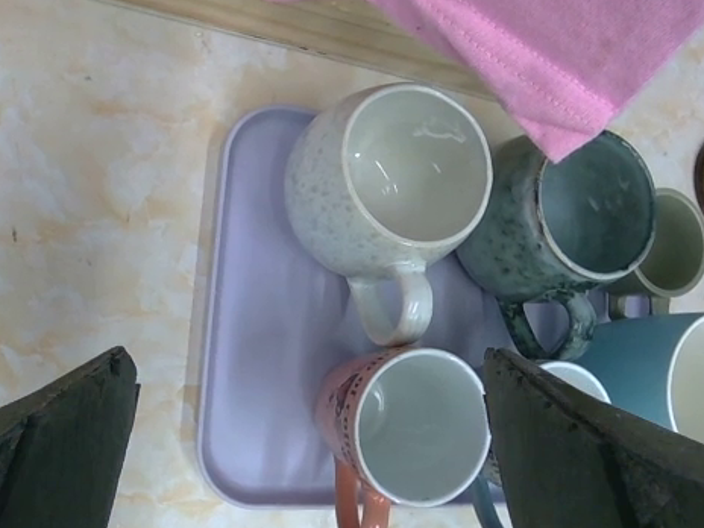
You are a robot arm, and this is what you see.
Prompt: For the pink cloth located at x=563, y=12 to end up horizontally centred in the image, which way sideways does it need to move?
(A) left
(B) right
Response: (A)

Prompt: Along the horizontal axis of the image, is the lavender tray located at x=284, y=323 left or right of the orange-sided cup located at x=401, y=416?
(A) right
(B) left
Response: (B)

Prompt: In screen terms, is the pale speckled cup located at x=387, y=172 up or down from the orange-sided cup located at x=401, y=416?
(A) down
(B) up
Response: (B)

Prompt: In terms of distance from the camera, is the orange-sided cup located at x=401, y=416 closer or farther than the pink cloth located at x=563, y=12?
(A) farther
(B) closer
Response: (A)

Prompt: In the camera image, is the pale speckled cup located at x=387, y=172 up or down from the lavender tray located at x=284, y=323?
(A) down
(B) up
Response: (B)

Prompt: depth check: moving the lavender tray located at x=284, y=323 to the pink cloth located at x=563, y=12, does it go closer to the camera or farther from it?
(A) farther
(B) closer
Response: (B)

Prompt: In the robot's view, is the pale speckled cup located at x=387, y=172 narrower than 9 in?
(A) No
(B) Yes
Response: (B)

